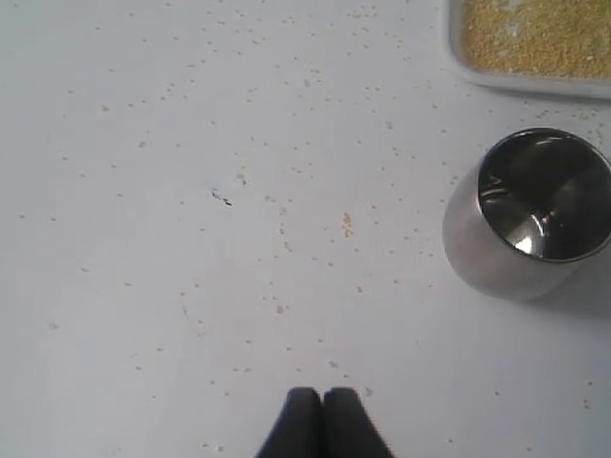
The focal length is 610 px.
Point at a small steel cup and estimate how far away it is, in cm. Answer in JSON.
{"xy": [535, 210], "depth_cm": 33.6}
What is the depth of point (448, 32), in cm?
37.7
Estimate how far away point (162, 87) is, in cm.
37.1
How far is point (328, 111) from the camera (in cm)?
37.0
